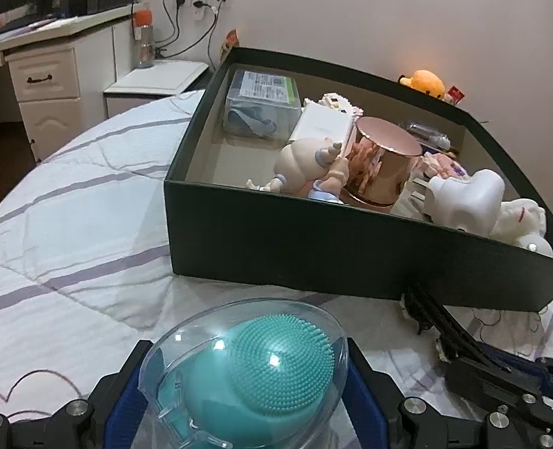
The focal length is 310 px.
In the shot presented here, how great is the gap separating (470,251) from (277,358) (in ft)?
0.35

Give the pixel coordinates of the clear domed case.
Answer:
(245,386)

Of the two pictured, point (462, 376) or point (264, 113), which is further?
point (264, 113)

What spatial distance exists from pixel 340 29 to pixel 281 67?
1.08 metres

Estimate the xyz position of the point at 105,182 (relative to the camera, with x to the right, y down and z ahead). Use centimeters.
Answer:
(-10.8, -3.0, 17.8)

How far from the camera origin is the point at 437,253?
131mm

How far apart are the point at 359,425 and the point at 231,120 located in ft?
0.73

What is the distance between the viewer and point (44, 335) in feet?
0.33

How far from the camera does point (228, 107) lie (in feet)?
0.76

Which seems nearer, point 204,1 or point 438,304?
point 438,304

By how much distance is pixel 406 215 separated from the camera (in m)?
0.22

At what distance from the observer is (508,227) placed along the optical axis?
190 millimetres

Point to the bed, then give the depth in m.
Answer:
[58,234], 0.141 m

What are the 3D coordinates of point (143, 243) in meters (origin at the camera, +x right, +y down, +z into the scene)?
(-0.069, 0.009, 0.151)

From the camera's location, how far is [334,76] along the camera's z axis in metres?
0.29

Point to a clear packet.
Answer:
(263, 102)

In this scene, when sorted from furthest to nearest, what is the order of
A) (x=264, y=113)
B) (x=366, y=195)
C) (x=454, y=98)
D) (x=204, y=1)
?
(x=454, y=98) → (x=204, y=1) → (x=264, y=113) → (x=366, y=195)

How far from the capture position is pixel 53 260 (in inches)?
5.10

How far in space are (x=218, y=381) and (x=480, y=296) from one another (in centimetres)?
16.6

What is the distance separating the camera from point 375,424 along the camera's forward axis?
0.07 m
